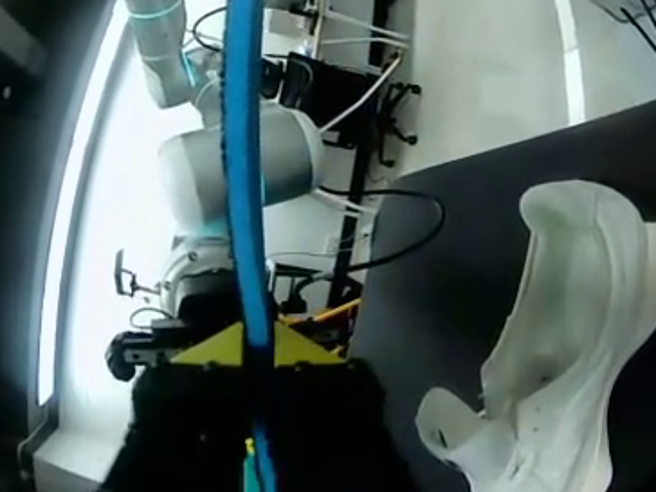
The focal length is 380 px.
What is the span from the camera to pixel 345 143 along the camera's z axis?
2723mm

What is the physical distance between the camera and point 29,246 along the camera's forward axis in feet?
8.809

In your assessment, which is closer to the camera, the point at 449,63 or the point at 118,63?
the point at 449,63

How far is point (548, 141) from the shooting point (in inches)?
12.66

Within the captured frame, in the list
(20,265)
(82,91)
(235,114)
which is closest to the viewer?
(235,114)

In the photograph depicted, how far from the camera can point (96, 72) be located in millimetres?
2448

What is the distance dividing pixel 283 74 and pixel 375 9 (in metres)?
1.841

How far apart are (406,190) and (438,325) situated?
10.84 inches

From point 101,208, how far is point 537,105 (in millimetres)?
3393

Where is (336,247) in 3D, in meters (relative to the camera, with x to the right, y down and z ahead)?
(0.075, 0.017, 3.459)

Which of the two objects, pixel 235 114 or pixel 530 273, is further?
pixel 530 273

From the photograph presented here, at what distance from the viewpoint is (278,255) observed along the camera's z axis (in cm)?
335.3

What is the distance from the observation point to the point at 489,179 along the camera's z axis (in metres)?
0.420

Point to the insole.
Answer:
(246, 127)

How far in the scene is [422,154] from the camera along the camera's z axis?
7.805ft

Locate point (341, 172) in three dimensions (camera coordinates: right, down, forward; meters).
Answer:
(0.129, -0.660, 3.391)

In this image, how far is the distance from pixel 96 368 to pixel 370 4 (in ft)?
15.173

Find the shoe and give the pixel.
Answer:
(561, 361)

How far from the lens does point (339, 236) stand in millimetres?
3451
